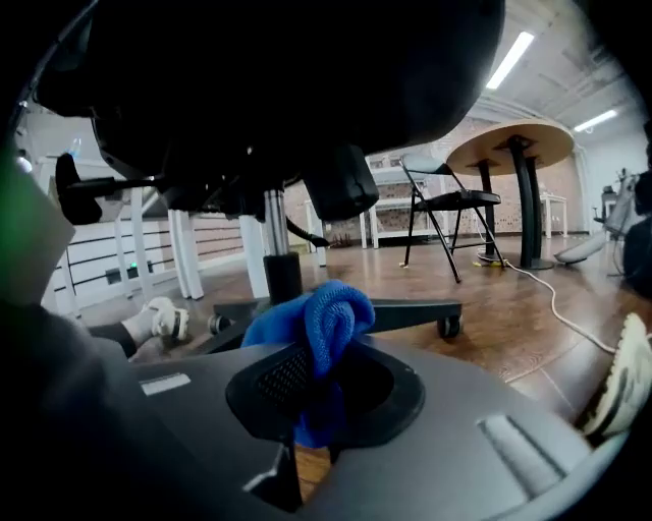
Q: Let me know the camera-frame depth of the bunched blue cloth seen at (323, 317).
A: 8.1 centimetres or so.
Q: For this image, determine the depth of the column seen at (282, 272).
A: The depth is 19.3 centimetres.
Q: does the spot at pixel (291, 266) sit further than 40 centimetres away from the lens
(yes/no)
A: no
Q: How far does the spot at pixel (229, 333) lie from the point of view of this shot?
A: About 17.1 centimetres from the camera.
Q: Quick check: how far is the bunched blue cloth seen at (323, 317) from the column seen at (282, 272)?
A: ~12.7 centimetres
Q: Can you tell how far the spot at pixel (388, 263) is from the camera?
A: The camera is 109.6 centimetres from the spot at pixel (388, 263).
